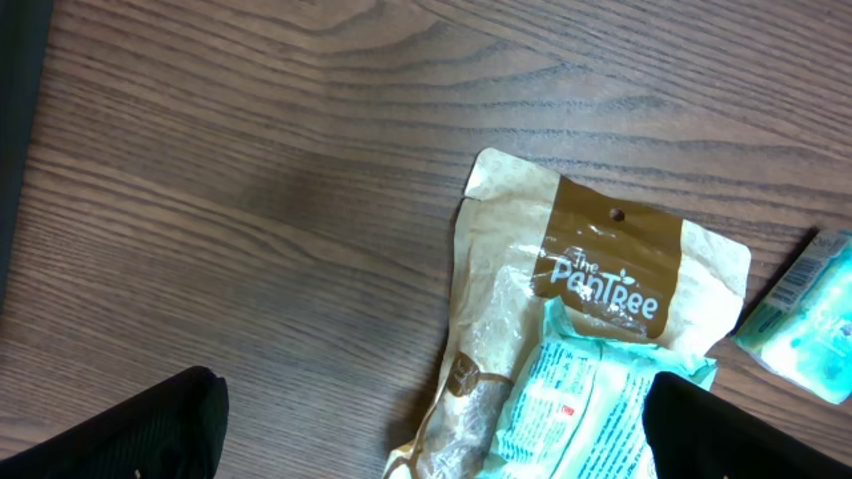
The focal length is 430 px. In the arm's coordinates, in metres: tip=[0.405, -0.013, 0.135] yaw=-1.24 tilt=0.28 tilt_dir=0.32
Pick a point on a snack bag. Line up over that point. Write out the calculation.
Snack bag: at (643, 273)
Spot straight below the gripper: (425, 258)
Offset right in the image ≈ 0.105 m
Offset up in the image ≈ -0.001 m
Image right, in the arm's axes = (cos(yaw), sin(yaw)) = (cos(-1.24), sin(-1.24)) = (0.325, -0.946)
Image up, in the arm's axes = (-sin(yaw), cos(yaw)) = (0.946, 0.325)
Move = offset right · image right + offset up · image up = 0.105 · (0.325, -0.946) + (-0.001) · (0.946, 0.325) = (0.033, -0.100) m
Goal = tip + move = (0.405, -0.013) + (0.033, -0.100) = (0.438, -0.113) m
Length of the move = √(0.033² + (-0.100)²) = 0.105 m
Lined up already (within 0.02 m)? 0.105 ≥ 0.02, so no
